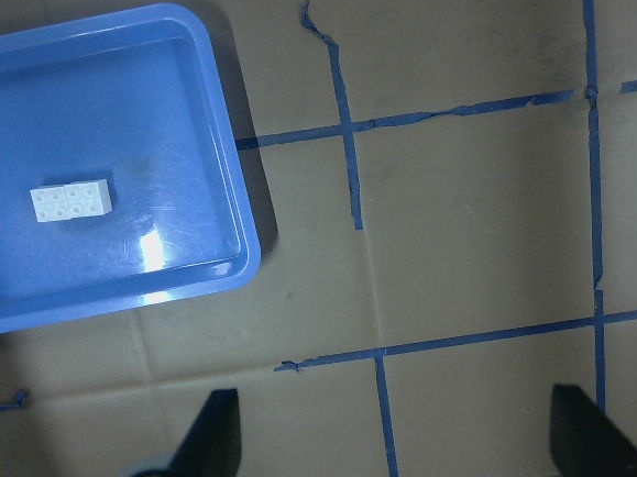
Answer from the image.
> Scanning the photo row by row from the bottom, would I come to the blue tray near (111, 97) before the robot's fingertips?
No.
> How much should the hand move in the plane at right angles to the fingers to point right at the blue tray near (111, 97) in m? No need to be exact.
Left: 0.24 m, up: 0.13 m.
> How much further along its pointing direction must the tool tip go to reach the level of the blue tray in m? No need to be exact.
Around 0.34 m.
